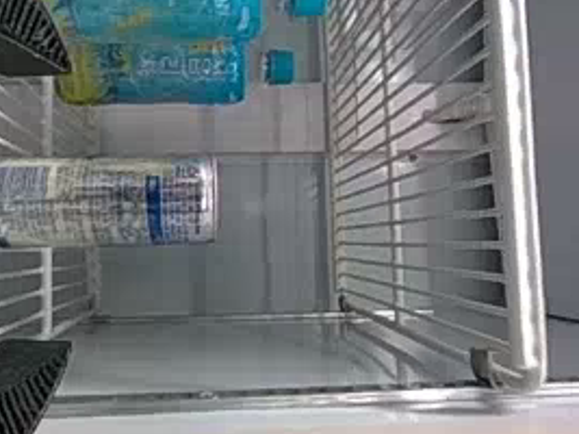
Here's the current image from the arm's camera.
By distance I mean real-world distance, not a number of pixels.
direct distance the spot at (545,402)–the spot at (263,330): 251mm
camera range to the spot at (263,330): 449mm
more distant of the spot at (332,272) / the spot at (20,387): the spot at (332,272)
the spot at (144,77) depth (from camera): 383mm
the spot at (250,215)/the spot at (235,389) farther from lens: the spot at (250,215)
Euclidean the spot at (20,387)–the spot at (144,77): 307mm
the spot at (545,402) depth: 250mm
